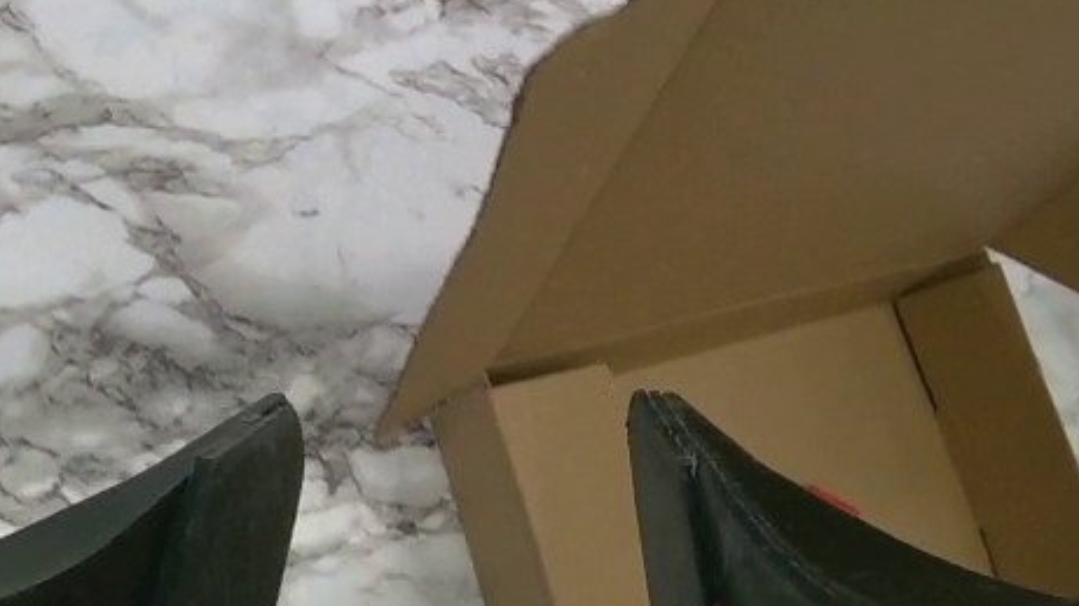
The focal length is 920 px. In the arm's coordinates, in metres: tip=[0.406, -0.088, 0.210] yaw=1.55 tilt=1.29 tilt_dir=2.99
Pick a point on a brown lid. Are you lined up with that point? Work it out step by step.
Brown lid: at (972, 38)
Going straight down, the gripper lands at: (256, 551)
Gap right in the image ~ 0.141 m
Gap up in the image ~ 0.114 m
Image right, in the arm's axes = (cos(yaw), sin(yaw)) = (cos(1.55), sin(1.55)) = (0.021, 1.000)
Image up, in the arm's axes = (-sin(yaw), cos(yaw)) = (-1.000, 0.021)
Move = gap right * image right + gap up * image up = 0.141 * (0.021, 1.000) + 0.114 * (-1.000, 0.021) = (-0.111, 0.143) m
Goal = tip + move = (0.406, -0.088) + (-0.111, 0.143) = (0.295, 0.055) m
Length of the move = sqrt((-0.111)**2 + 0.143**2) = 0.181 m
Lined up (within 0.02 m)? 0.181 >= 0.02, so no
